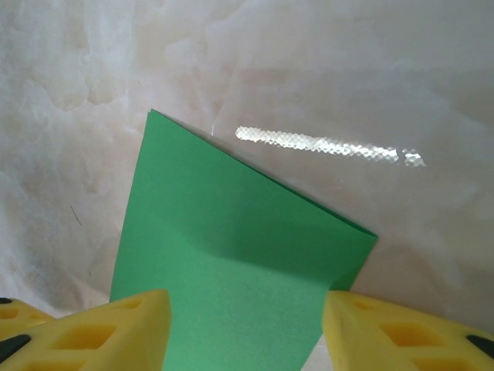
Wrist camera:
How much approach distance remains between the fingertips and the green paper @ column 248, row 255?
Roughly 1.6 cm ahead of the tips.
